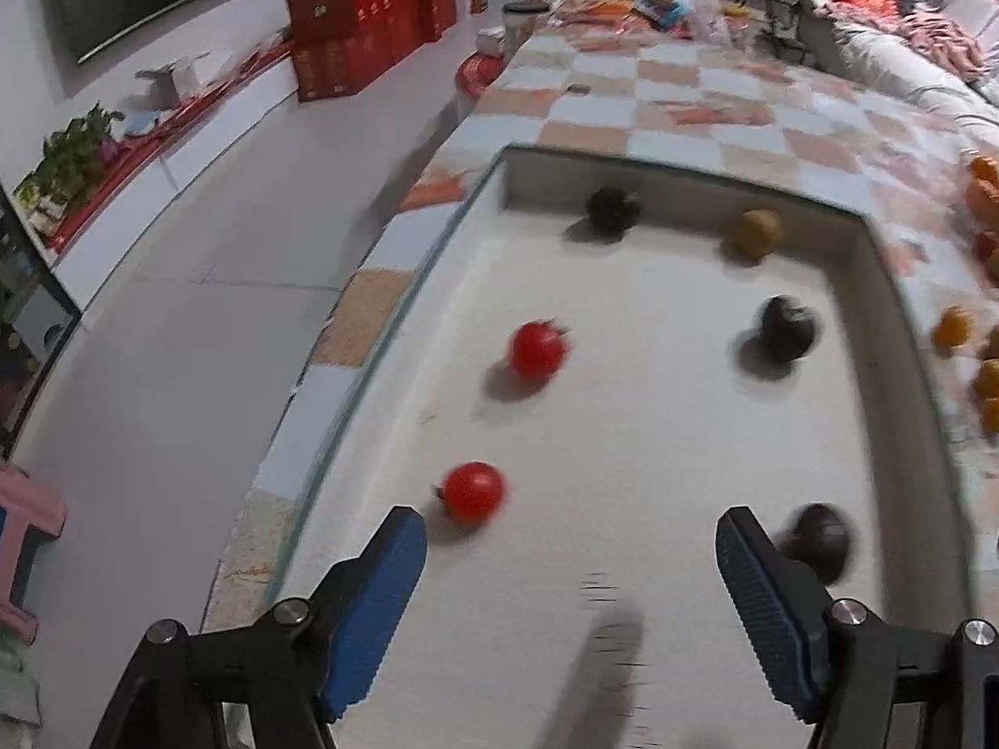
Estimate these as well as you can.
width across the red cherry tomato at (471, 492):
2.0 centimeters
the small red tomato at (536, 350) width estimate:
2.1 centimeters
